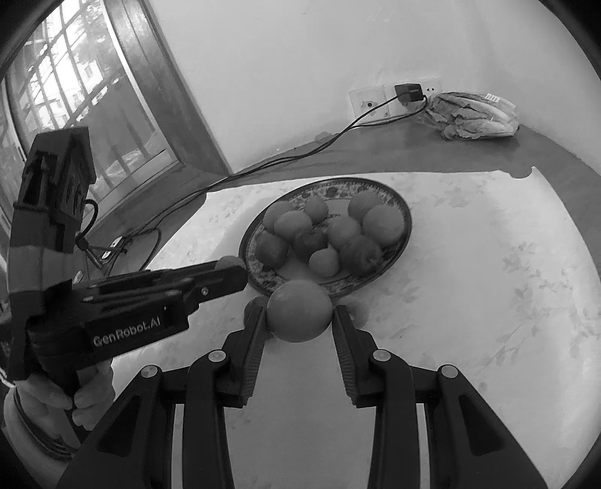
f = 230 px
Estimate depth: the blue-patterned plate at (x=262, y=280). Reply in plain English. 0.209 m.
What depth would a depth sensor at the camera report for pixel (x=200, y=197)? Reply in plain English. I'd estimate 0.493 m.
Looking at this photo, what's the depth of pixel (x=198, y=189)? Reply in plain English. Somewhere near 0.523 m.
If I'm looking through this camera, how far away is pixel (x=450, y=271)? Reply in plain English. Looks like 0.160 m.
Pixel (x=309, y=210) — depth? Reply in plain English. Close to 0.240 m.
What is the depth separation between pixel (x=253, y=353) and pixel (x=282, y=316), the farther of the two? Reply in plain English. Just about 0.026 m.
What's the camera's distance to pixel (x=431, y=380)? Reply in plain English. It's 0.065 m away.
